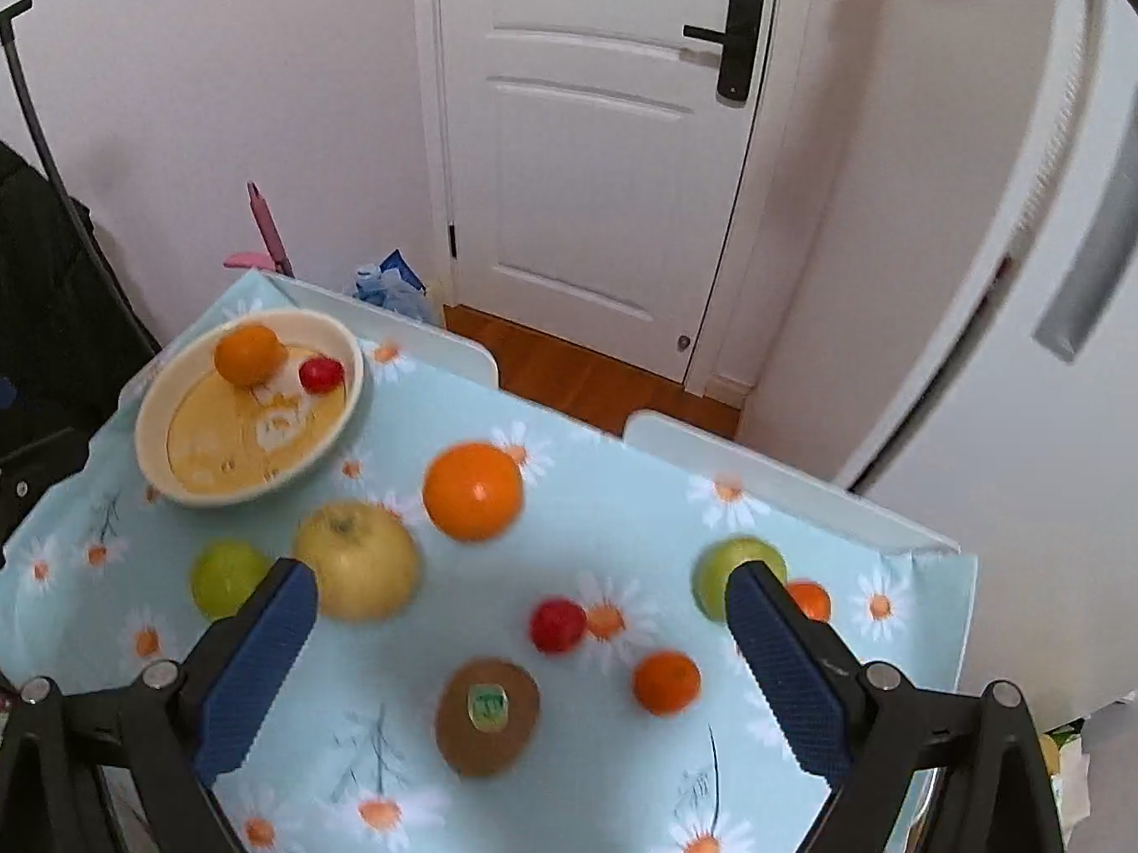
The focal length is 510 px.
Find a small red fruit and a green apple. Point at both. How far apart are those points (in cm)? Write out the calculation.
Small red fruit: pixel (559, 621), depth ~ 25.6 cm
Green apple: pixel (231, 569), depth ~ 24.7 cm
Gap in the image plane ~ 18.4 cm
Depth gap = 25.6 - 24.7 = 0.9 cm
Total distance = sqrt(gap in the image plane**2 + depth gap**2) = sqrt(18.4**2 + 0.9**2) = 18.4 cm
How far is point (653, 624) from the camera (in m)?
0.28
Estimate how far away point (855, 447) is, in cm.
34.8
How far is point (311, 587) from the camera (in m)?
0.10
